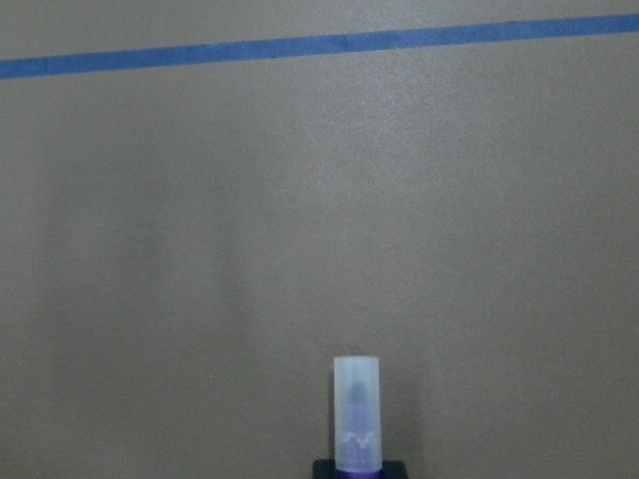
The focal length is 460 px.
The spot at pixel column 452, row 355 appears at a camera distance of 17cm.
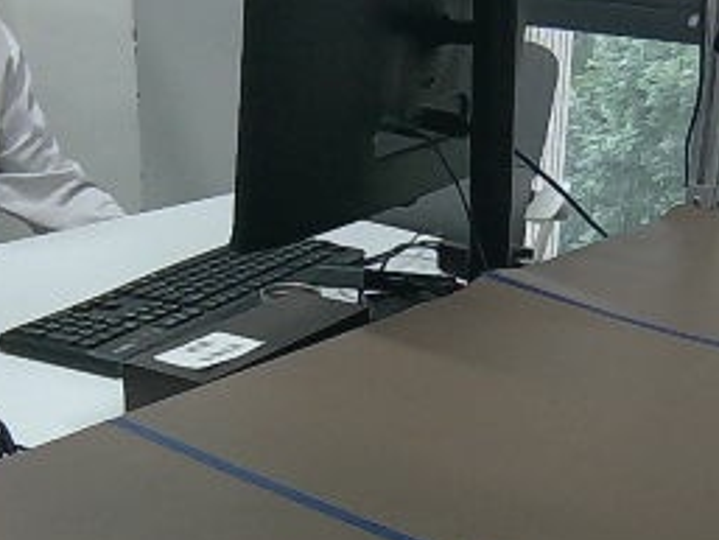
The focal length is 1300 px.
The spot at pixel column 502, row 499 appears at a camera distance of 70cm.
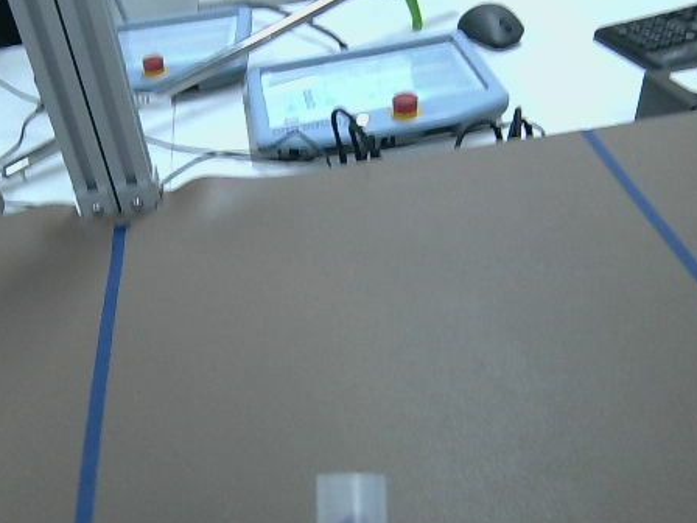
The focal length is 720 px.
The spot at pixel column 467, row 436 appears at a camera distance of 40cm.
